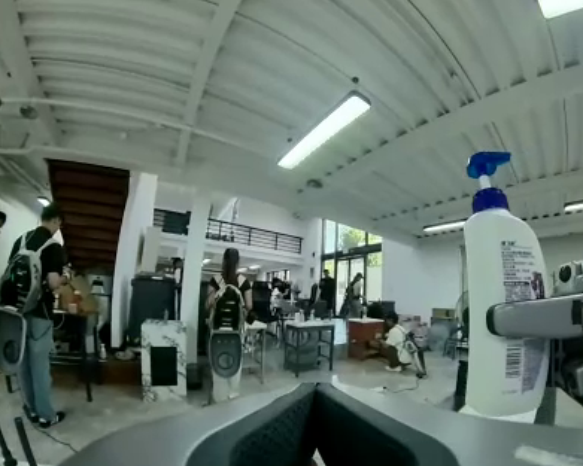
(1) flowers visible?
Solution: No.
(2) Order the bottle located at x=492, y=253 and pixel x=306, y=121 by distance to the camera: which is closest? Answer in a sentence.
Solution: Measured from the camera, the closer of the bottle located at x=492, y=253 and pixel x=306, y=121 is the bottle located at x=492, y=253.
